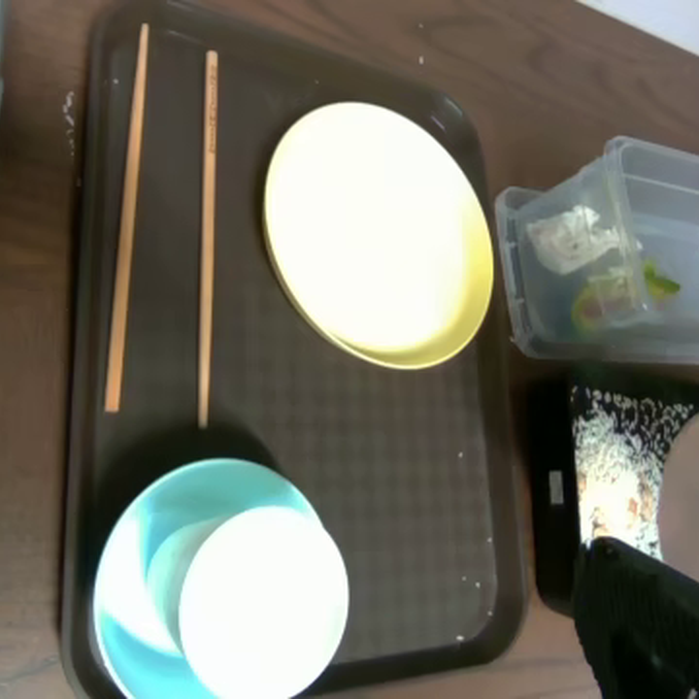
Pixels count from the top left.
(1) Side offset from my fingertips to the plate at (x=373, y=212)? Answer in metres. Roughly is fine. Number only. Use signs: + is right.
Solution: 0.08
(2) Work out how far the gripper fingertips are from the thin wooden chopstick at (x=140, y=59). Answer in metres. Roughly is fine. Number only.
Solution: 0.36
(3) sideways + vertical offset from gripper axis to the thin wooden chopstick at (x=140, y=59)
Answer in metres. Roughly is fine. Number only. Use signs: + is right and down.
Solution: -0.08, -0.06
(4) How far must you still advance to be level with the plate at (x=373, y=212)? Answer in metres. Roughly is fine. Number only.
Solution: 0.37
